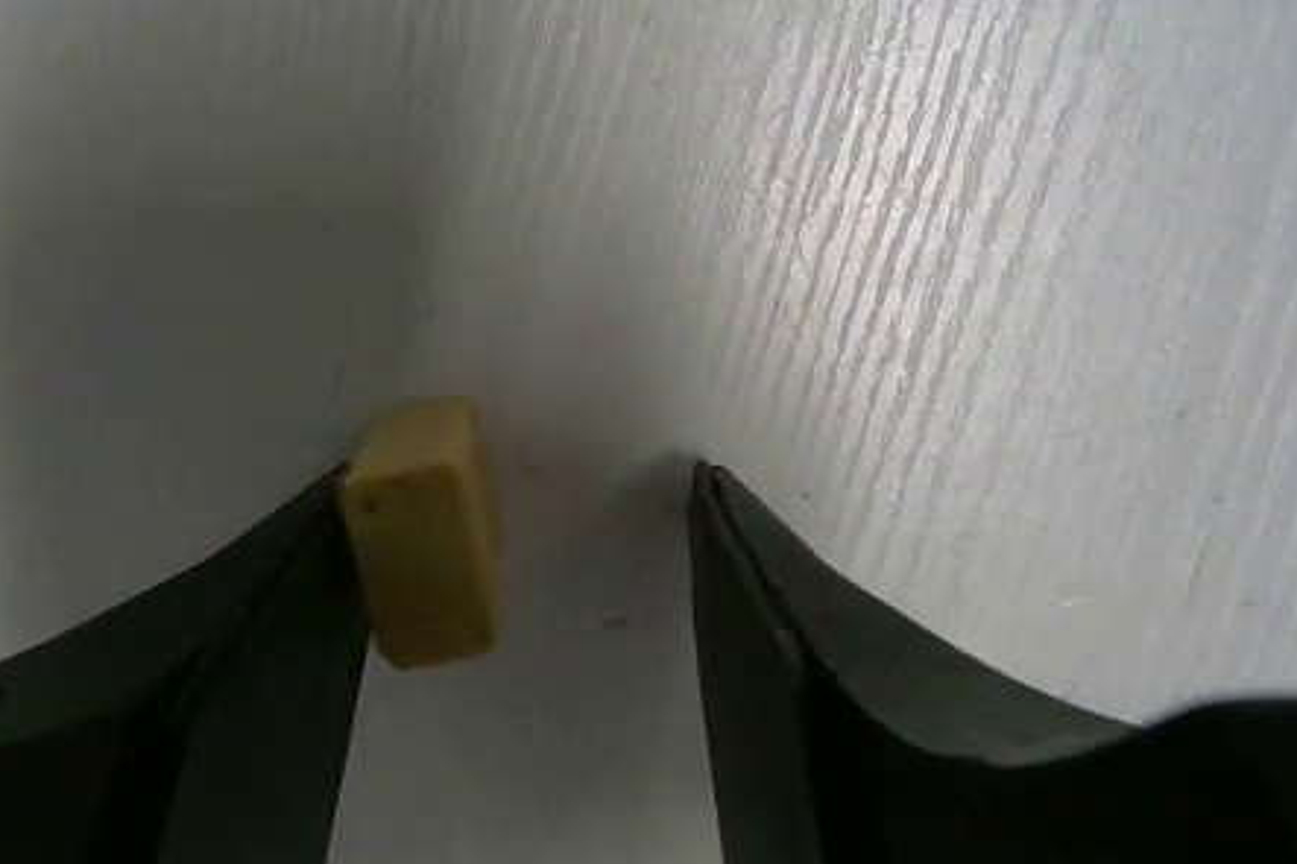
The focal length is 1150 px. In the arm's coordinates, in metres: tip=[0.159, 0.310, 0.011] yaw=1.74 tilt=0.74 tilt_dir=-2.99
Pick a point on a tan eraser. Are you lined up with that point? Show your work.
Tan eraser: pixel (414, 493)
Going straight down, the gripper lands at: (532, 492)
Error right in the image ≈ -0.012 m
Error up in the image ≈ 0.008 m
Image right, in the arm's axes = (cos(yaw), sin(yaw)) = (cos(1.74), sin(1.74)) = (-0.168, 0.986)
Image up, in the arm's axes = (-sin(yaw), cos(yaw)) = (-0.986, -0.168)
Move = error right × image right + error up × image up = -0.012 × (-0.168, 0.986) + 0.008 × (-0.986, -0.168) = (-0.006, -0.013) m
New position = tip + move = (0.159, 0.310) + (-0.006, -0.013) = (0.153, 0.297) m
Length of the move = √((-0.006)² + (-0.013)²) = 0.014 m
Lined up (within 0.02 m)? 0.014 < 0.02, so yes
